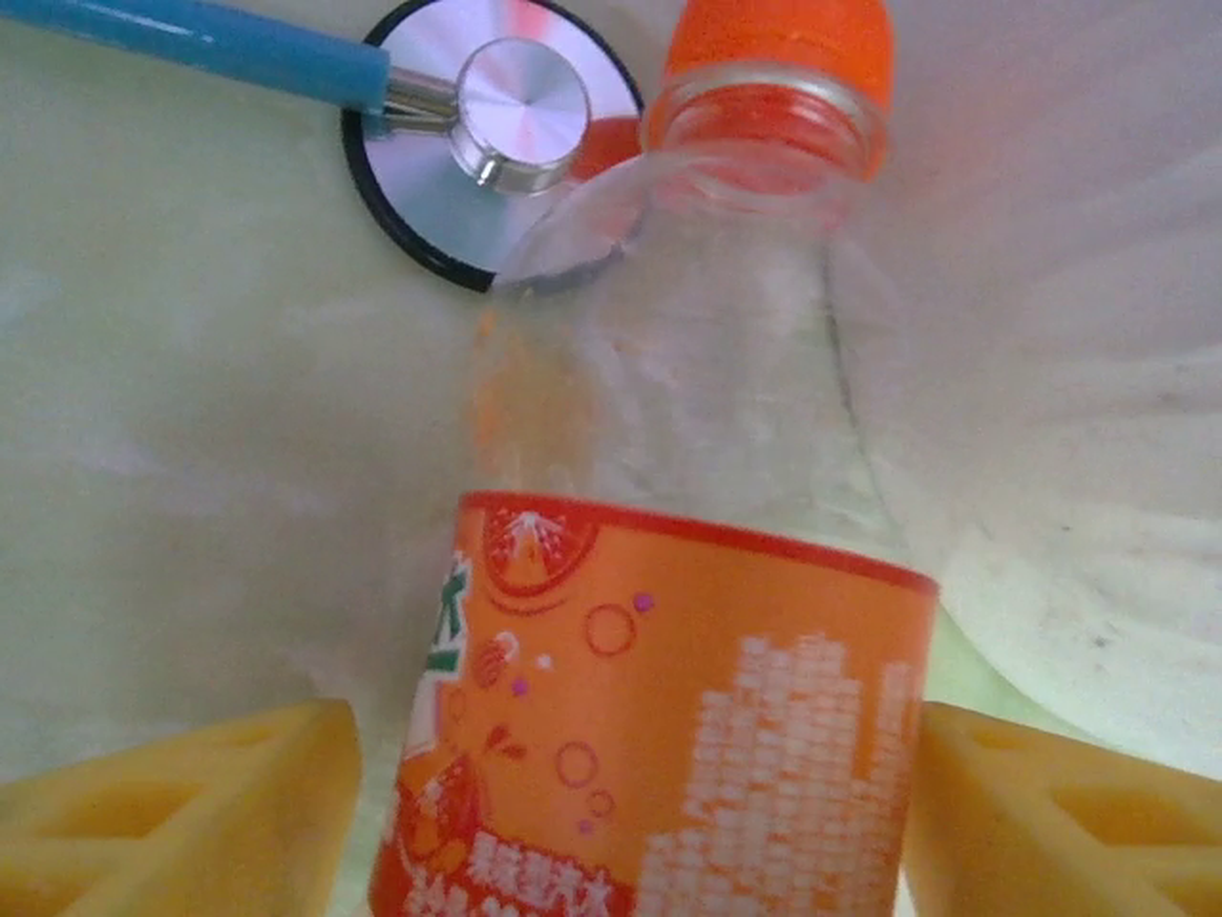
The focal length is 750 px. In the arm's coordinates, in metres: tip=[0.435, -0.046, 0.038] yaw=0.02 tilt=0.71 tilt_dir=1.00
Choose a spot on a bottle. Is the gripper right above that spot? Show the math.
Bottle: pixel (669, 696)
Spot straight below the gripper: (619, 692)
Gap right in the picture: about -0.010 m (as if seen from straight overhead; perspective puts the point's pixel right of the landing spot)
Gap up in the picture: about 0.007 m
Picture right, in the arm's axes = (cos(yaw), sin(yaw)) = (cos(0.02), sin(0.02)) = (1.000, 0.020)
Picture up, in the arm's axes = (-sin(yaw), cos(yaw)) = (-0.020, 1.000)
Move = gap right * picture right + gap up * picture up = -0.010 * (1.000, 0.020) + 0.007 * (-0.020, 1.000) = (-0.010, 0.007) m
Target = tip + move = (0.435, -0.046) + (-0.010, 0.007) = (0.425, -0.039) m
Length of the move = sqrt((-0.010)^2 + 0.007^2) = 0.012 m
Lined up (within 0.02 m)? 0.012 < 0.02, so yes
